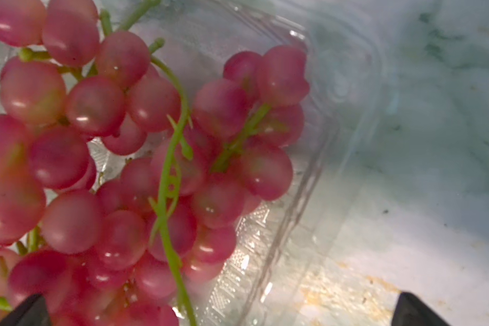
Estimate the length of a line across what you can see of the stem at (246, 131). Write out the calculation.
Physical size ≈ 2.8 cm
Edges: (213, 172), (268, 105)
Apparent size = √((268 − 213)² + (172 − 105)²) = 87 px
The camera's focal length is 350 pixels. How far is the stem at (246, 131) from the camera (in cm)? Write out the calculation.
Distance = focal length × physical size / apparent size = 350 × 2.8 / 87 = 11.3 cm
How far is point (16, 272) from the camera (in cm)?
10.7
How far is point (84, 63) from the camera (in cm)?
11.9
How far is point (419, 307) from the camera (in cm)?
8.2
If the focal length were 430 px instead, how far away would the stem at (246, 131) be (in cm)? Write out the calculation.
Distance = focal length × physical size / apparent size = 430 × 2.8 / 87 = 13.8 cm
